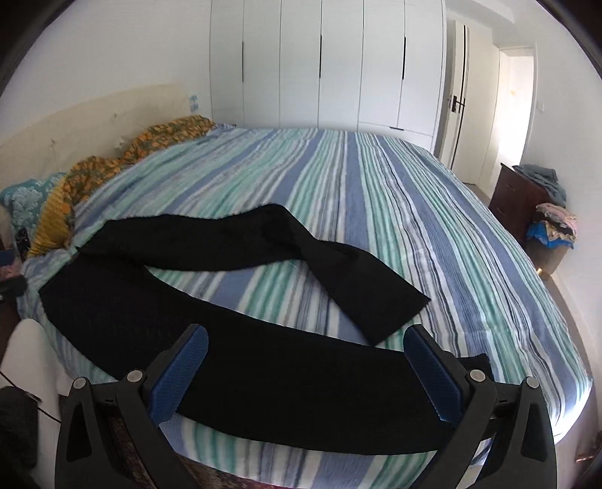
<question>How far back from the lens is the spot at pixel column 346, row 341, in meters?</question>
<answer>around 0.282 m</answer>
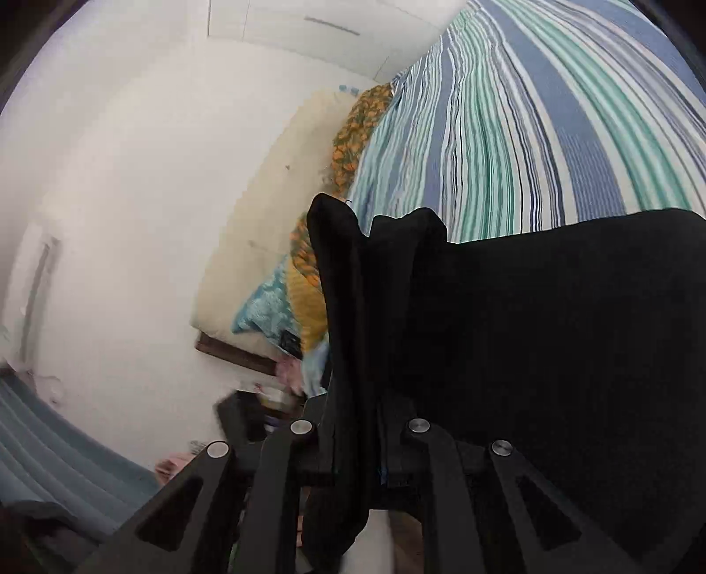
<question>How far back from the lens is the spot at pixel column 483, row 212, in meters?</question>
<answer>around 0.309 m</answer>
